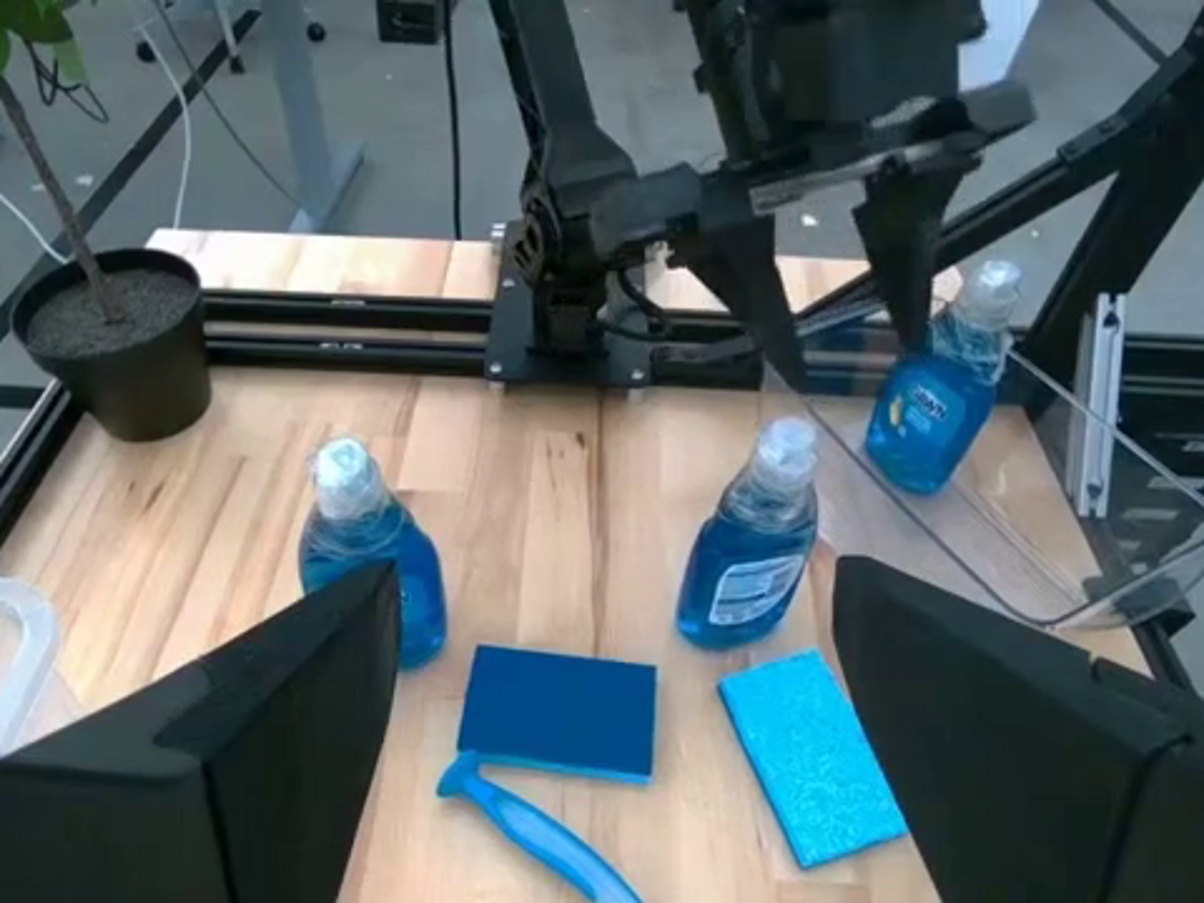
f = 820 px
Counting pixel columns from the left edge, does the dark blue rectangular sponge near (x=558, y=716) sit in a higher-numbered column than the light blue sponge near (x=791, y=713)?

no

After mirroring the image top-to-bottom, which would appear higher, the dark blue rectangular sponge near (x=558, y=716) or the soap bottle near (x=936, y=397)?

the dark blue rectangular sponge

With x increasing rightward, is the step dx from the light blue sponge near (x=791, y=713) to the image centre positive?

no

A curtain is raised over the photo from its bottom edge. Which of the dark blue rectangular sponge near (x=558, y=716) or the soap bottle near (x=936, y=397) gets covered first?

the dark blue rectangular sponge

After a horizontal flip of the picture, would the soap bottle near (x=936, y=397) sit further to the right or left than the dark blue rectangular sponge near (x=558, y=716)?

left

